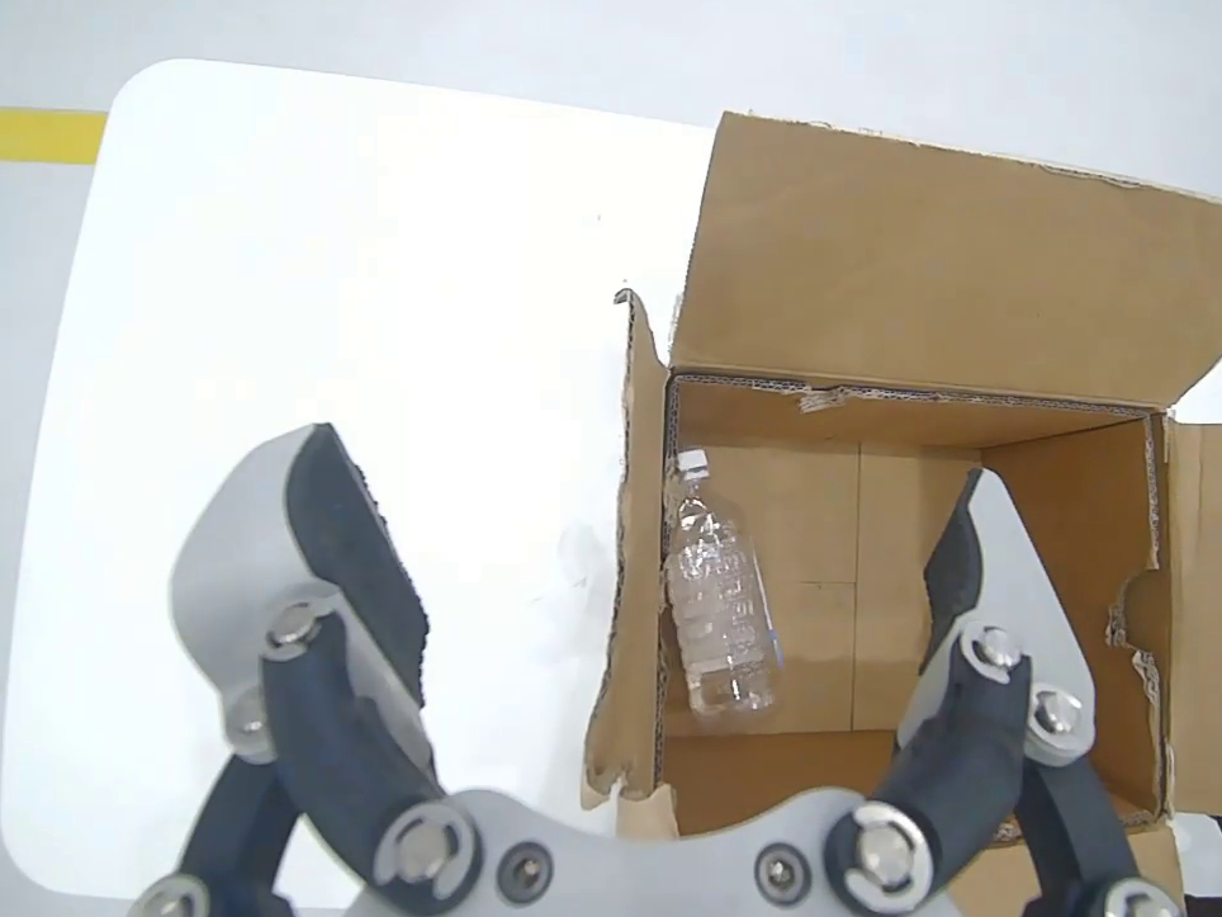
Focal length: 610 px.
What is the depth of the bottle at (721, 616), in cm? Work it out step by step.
Real size ≈ 19.1 cm
Endpoints: (689, 449), (741, 714)
Size in pixels = √((741 - 689)² + (714 - 449)²) = 270 px
Depth = focal length × real size / size in pixels = 610 × 19.1 / 270 = 43.2 cm
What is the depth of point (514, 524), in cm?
43.6
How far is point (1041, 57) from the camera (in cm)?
136.0
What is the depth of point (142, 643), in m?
0.384
